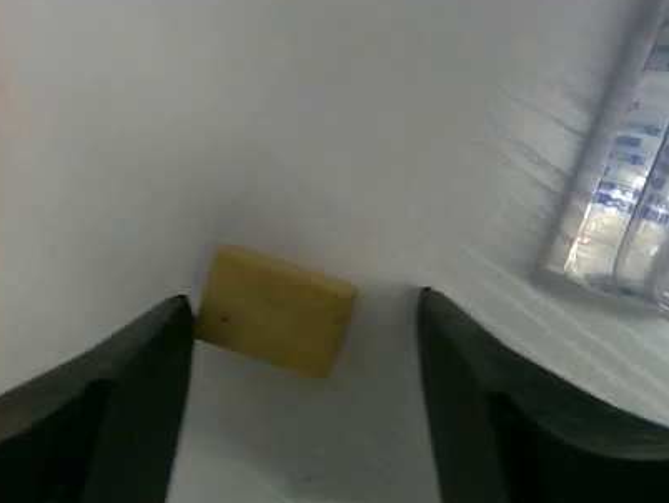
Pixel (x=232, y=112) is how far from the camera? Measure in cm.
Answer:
It's roughly 15.2 centimeters from the lens.
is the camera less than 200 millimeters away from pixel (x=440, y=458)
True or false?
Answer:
true
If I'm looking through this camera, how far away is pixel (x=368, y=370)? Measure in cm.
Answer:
Somewhere near 15.1 centimeters.
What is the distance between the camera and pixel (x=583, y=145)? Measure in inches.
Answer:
About 5.6 inches.
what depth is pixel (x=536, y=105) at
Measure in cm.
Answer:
Pixel (x=536, y=105) sits about 14.4 centimeters away.
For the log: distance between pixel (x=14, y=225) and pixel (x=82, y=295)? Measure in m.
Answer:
Roughly 0.025 meters in a straight line.
